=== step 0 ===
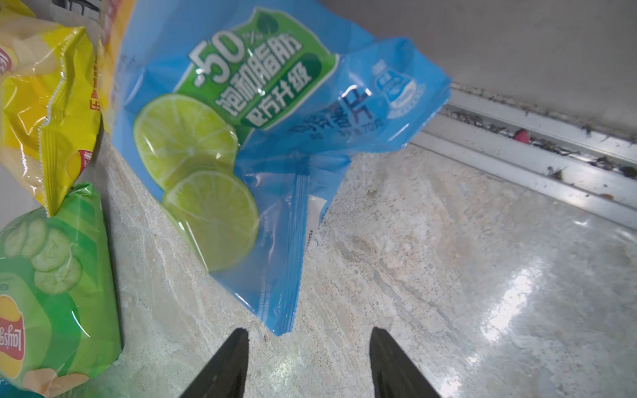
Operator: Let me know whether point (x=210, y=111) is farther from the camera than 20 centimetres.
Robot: no
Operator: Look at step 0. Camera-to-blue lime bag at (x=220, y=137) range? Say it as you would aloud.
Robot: nine centimetres
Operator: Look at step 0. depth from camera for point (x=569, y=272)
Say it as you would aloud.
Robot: eleven centimetres
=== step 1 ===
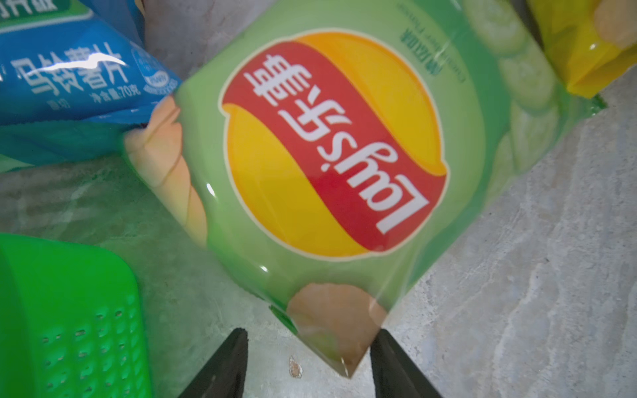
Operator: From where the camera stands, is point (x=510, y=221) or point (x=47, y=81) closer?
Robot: point (x=47, y=81)
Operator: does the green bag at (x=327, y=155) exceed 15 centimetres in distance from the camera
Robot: no
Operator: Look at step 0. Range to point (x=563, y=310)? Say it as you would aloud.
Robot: twelve centimetres
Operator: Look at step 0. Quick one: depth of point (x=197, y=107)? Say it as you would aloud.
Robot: eight centimetres
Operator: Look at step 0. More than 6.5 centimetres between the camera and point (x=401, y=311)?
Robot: yes
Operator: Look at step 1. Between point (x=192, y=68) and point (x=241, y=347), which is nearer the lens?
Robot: point (x=241, y=347)
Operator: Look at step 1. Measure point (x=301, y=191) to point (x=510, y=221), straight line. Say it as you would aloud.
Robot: fifteen centimetres
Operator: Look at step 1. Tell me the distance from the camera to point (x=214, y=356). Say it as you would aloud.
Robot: seven centimetres
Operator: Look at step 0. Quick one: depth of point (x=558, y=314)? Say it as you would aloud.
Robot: twelve centimetres
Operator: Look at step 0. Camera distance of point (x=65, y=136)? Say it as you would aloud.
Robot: twenty-two centimetres
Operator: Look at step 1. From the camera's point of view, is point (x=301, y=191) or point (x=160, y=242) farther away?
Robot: point (x=160, y=242)
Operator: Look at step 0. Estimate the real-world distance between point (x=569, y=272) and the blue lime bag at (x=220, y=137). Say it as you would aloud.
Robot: eighteen centimetres
